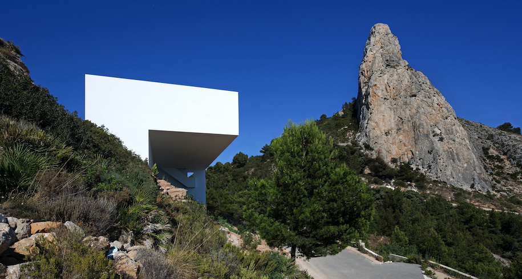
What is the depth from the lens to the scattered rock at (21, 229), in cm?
266.4
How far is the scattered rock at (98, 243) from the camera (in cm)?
282.2
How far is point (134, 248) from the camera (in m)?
3.354
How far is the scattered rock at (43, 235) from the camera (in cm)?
265.6
